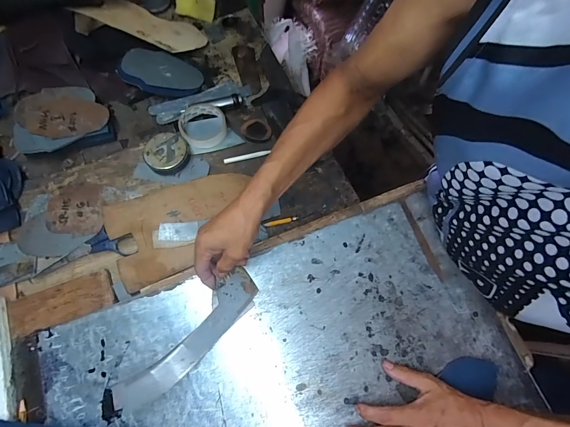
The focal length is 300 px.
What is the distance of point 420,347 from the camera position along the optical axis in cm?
43.5

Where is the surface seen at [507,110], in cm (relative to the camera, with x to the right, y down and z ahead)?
(15.3, -7.1, 21.4)

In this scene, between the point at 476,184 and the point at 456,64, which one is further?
the point at 476,184

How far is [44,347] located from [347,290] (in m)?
0.44

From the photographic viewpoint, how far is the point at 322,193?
546 mm

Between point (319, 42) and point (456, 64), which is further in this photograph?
point (319, 42)

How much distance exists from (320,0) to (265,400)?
1785 mm

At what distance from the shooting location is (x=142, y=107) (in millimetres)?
618

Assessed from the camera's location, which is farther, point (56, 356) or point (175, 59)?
point (175, 59)

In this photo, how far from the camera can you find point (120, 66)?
2.006 ft

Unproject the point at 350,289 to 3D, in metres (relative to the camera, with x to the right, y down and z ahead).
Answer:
(0.100, 0.116, 0.461)

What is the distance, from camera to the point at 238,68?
670 mm

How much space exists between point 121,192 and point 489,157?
1.718ft

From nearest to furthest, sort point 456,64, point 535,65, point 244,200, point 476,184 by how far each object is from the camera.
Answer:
point 535,65, point 456,64, point 476,184, point 244,200

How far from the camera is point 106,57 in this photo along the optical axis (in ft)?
2.05

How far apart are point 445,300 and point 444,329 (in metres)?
0.04

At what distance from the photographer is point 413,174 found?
5.305 ft

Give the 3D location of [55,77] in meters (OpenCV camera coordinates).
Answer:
(-0.449, -0.266, 0.598)

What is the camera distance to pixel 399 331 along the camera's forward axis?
442 mm

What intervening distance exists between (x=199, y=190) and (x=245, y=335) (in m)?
0.25

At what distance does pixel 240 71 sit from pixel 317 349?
57.3cm

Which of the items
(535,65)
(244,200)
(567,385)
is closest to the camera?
(535,65)

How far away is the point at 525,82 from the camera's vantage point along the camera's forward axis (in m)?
0.20
